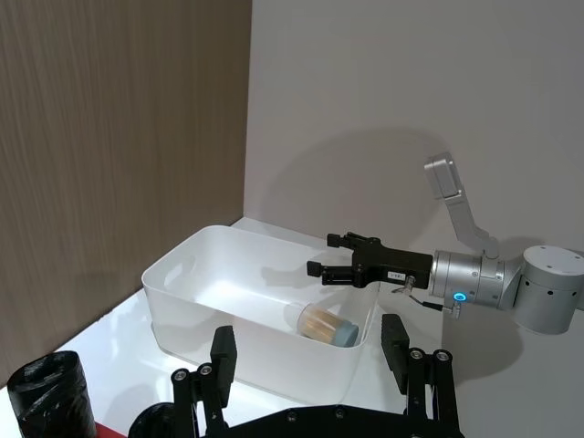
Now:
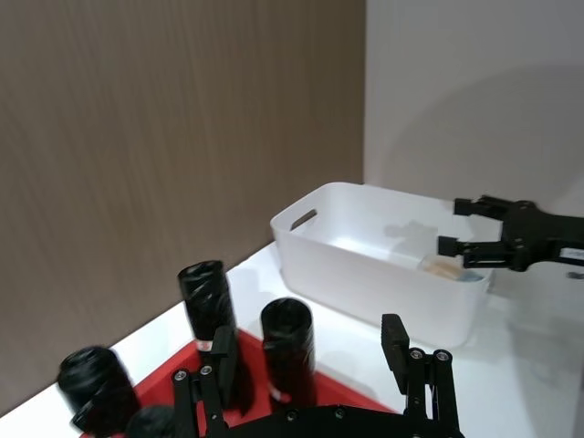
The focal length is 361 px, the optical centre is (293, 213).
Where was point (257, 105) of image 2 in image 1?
[127, 140]
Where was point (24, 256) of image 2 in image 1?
out of view
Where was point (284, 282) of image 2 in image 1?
[156, 340]
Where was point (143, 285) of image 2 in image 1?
out of view
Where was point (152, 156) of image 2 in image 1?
out of view
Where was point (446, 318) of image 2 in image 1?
[326, 378]
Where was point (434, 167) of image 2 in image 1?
[311, 205]
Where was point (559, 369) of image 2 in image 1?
hidden
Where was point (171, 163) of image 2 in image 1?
[6, 212]
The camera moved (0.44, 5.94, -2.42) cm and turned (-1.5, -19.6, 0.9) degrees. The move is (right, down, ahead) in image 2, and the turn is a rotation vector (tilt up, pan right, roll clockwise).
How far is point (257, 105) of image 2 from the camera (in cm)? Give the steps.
In image 1: (127, 140)
Lens distortion: small
Without the rotation = (127, 140) rotated by (1.5, 19.6, -0.9) degrees = (259, 138)
Parallax in y = 138 - 105 = 33 px
Pixels from centre = 138 - 213 = -75 px
Depth = (focal length · move down - pixels from centre · move ahead) / parallax = (361 · 5.94 - (-75) · (-2.42)) / 33 = (2144.34 - 181.5) / 33 = 1962.84 / 33 = 59.5 cm
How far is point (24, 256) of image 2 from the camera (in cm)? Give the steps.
In image 1: out of view, so can't triangulate
Depth ≈ 38.6 cm
